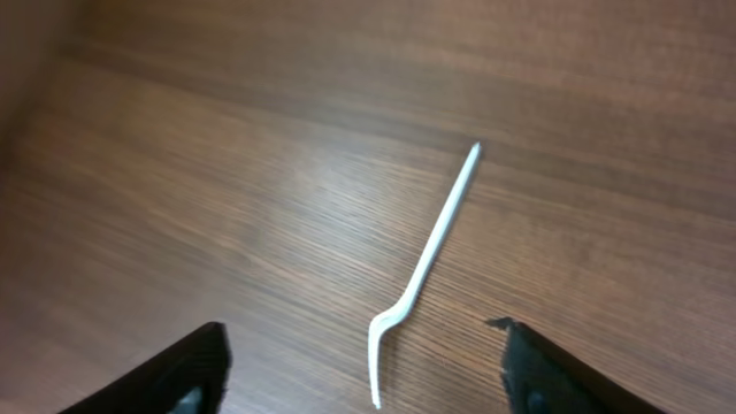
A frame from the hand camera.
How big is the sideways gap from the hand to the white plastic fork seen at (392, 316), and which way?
1.6 cm right
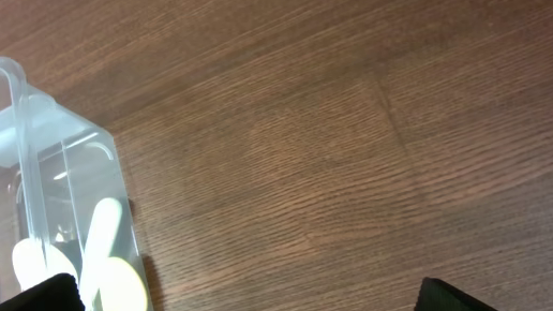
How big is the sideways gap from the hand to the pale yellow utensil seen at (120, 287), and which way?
8.7 cm left
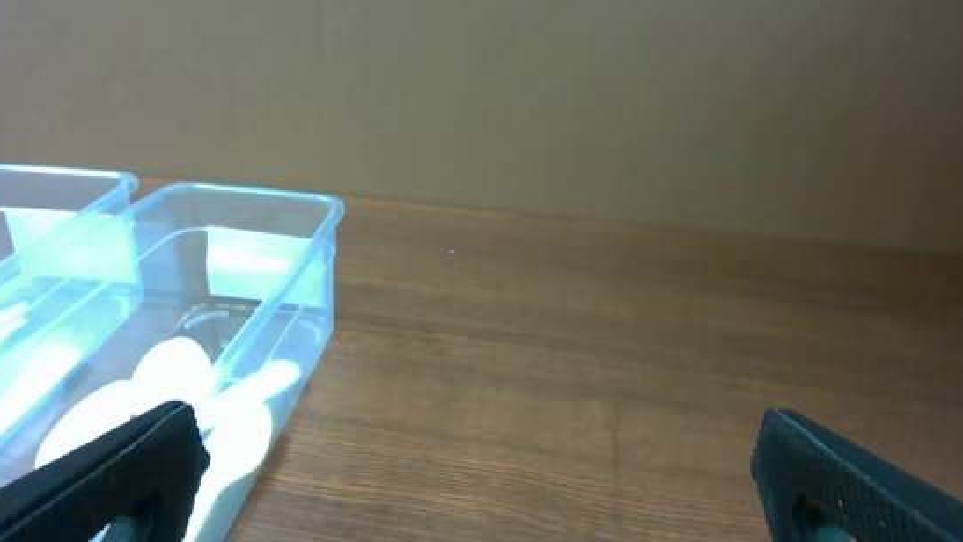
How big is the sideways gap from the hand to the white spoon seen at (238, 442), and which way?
12.9 cm left
